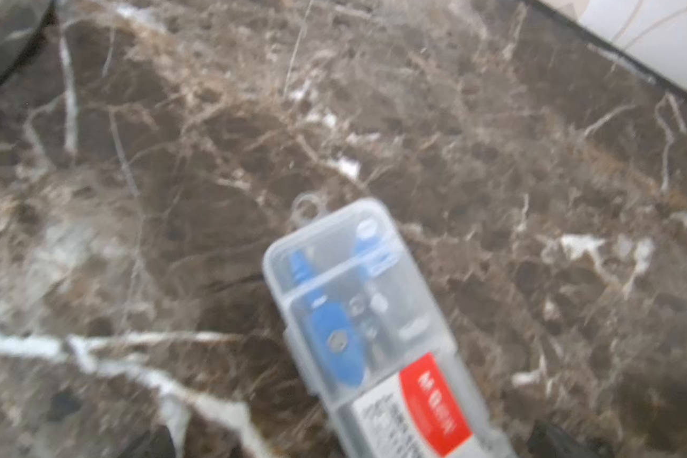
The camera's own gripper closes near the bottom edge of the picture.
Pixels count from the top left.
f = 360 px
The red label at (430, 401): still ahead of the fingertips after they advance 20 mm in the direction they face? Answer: No.
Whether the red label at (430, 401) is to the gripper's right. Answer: Yes.
